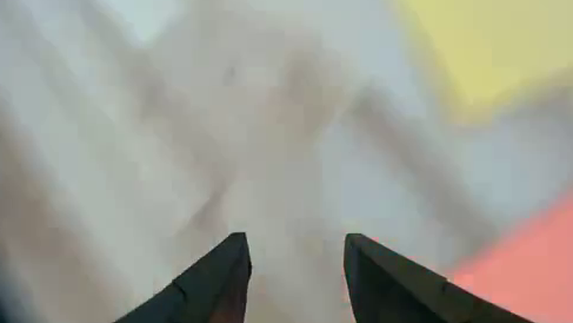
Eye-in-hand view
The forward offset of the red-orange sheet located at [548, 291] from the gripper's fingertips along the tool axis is 0.05 m.
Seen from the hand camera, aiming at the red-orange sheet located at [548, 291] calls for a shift down.
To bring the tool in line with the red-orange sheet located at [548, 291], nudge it right.
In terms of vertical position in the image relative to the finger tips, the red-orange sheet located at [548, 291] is further down.
